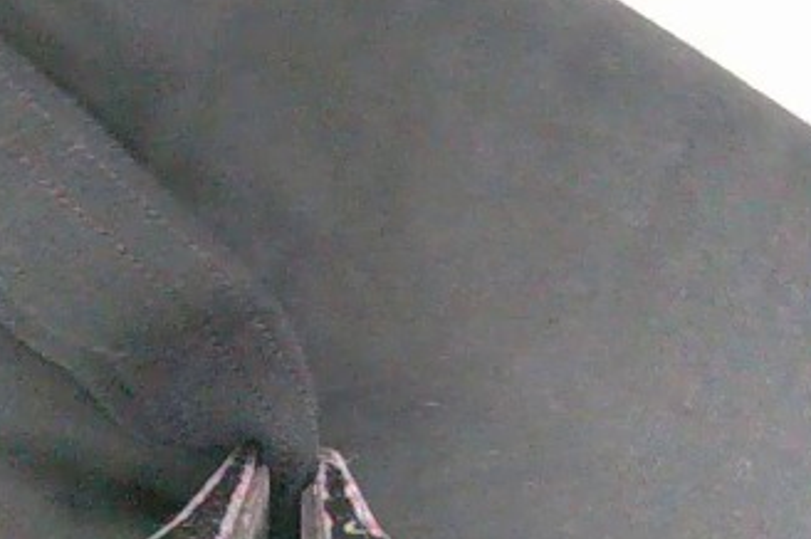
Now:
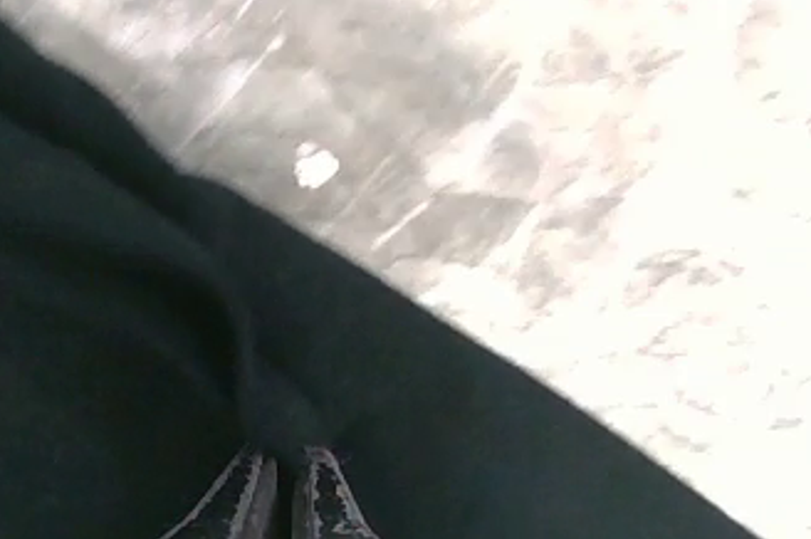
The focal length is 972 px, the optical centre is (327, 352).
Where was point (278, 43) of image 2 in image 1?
out of view
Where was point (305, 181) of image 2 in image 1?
out of view
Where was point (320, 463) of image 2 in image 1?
on the gripper
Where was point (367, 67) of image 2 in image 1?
out of view
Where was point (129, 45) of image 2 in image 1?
out of view
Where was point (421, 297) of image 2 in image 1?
out of view
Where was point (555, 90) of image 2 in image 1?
out of view
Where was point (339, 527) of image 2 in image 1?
on the gripper
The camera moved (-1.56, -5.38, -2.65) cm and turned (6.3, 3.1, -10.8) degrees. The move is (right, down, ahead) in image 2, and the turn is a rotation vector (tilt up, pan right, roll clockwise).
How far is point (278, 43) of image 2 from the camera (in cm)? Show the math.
In image 1: out of view, so can't triangulate
Depth by eye ≈ 15.1 cm
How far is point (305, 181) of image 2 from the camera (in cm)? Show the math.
In image 1: out of view, so can't triangulate
Depth by eye ≈ 16.0 cm
